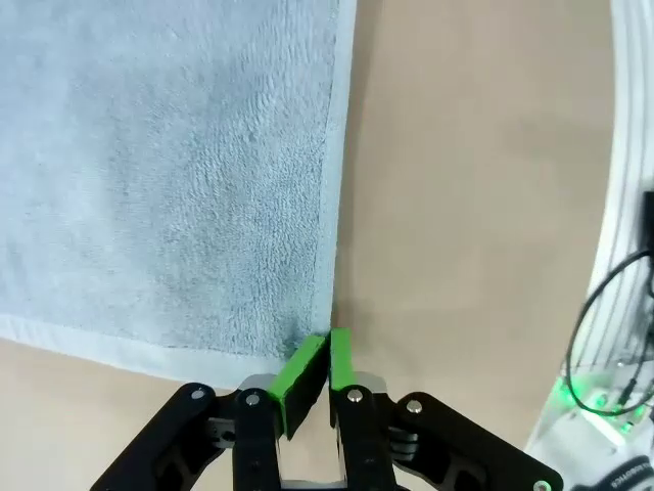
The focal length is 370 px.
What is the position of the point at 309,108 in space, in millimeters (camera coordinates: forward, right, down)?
(136, -6, -55)

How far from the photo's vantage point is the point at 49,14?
112 mm

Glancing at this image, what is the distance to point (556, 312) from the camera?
17.0 cm

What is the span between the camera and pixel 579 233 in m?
0.158

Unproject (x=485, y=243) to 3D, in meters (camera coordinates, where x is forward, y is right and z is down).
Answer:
(0.157, 0.073, -0.004)

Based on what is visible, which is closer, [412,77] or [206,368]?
[412,77]

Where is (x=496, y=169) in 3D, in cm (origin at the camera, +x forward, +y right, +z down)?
(14.7, 7.5, -3.6)

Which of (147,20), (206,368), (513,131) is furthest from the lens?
(206,368)

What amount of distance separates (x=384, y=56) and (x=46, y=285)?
0.627ft

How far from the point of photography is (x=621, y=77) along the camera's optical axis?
263 millimetres

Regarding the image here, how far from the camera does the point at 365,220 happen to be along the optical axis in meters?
0.151

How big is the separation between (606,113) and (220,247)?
0.200 metres

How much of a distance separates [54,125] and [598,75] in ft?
0.863

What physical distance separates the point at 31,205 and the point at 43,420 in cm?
14.6

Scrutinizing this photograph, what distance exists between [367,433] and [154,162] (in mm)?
127

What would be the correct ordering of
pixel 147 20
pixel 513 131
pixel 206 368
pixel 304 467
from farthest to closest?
pixel 304 467, pixel 206 368, pixel 513 131, pixel 147 20

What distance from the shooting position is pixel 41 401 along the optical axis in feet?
0.560

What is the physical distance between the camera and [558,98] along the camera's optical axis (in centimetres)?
13.9

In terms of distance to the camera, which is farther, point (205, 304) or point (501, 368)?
point (501, 368)

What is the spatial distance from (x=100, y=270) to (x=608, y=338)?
0.492m

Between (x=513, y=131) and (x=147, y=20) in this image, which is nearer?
(x=147, y=20)

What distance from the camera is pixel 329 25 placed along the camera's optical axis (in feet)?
0.417

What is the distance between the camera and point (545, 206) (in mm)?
153
